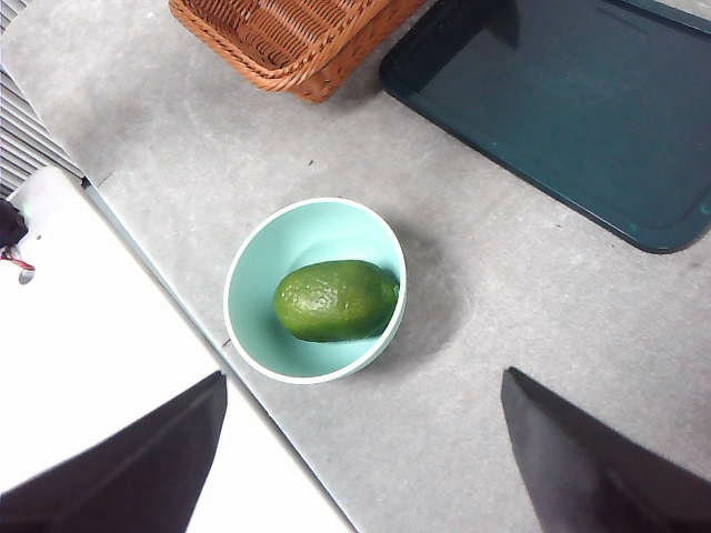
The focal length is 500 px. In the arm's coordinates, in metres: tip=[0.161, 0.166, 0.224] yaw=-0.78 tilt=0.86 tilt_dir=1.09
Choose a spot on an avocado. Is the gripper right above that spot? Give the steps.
Avocado: pixel (336, 300)
Going straight down, the gripper lands at: (475, 454)
Error right in the image: about -0.068 m
Error up in the image: about 0.085 m
Image right, in the arm's axes = (cos(yaw), sin(yaw)) = (cos(-0.78), sin(-0.78)) = (0.711, -0.703)
Image up, in the arm's axes = (-sin(yaw), cos(yaw)) = (0.703, 0.711)
Move = error right * image right + error up * image up = -0.068 * (0.711, -0.703) + 0.085 * (0.703, 0.711) = (0.011, 0.108) m
Target = tip + move = (0.161, 0.166) + (0.011, 0.108) = (0.172, 0.274) m
Length of the move = sqrt(0.011^2 + 0.108^2) = 0.109 m
Lined up (within 0.02 m)? 0.109 >= 0.02, so no
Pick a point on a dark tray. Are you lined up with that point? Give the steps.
Dark tray: pixel (579, 122)
Going straight down, the gripper lands at: (475, 454)
Error right in the image: about 0.091 m
Error up in the image: about 0.214 m
Image right, in the arm's axes = (cos(yaw), sin(yaw)) = (cos(-0.78), sin(-0.78)) = (0.711, -0.703)
Image up, in the arm's axes = (-sin(yaw), cos(yaw)) = (0.703, 0.711)
Move = error right * image right + error up * image up = 0.091 * (0.711, -0.703) + 0.214 * (0.703, 0.711) = (0.215, 0.088) m
Target = tip + move = (0.161, 0.166) + (0.215, 0.088) = (0.376, 0.254) m
Length of the move = sqrt(0.215^2 + 0.088^2) = 0.232 m
Lined up (within 0.02 m)? 0.232 >= 0.02, so no
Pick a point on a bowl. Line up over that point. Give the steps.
Bowl: pixel (258, 268)
Going straight down, the gripper lands at: (475, 454)
Error right in the image: about -0.129 m
Error up in the image: about 0.117 m
Image right, in the arm's axes = (cos(yaw), sin(yaw)) = (cos(-0.78), sin(-0.78)) = (0.711, -0.703)
Image up, in the arm's axes = (-sin(yaw), cos(yaw)) = (0.703, 0.711)
Move = error right * image right + error up * image up = -0.129 * (0.711, -0.703) + 0.117 * (0.703, 0.711) = (-0.009, 0.174) m
Target = tip + move = (0.161, 0.166) + (-0.009, 0.174) = (0.152, 0.340) m
Length of the move = sqrt((-0.009)^2 + 0.174^2) = 0.174 m
Lined up to begin with (within 0.02 m)? 0.174 >= 0.02, so no
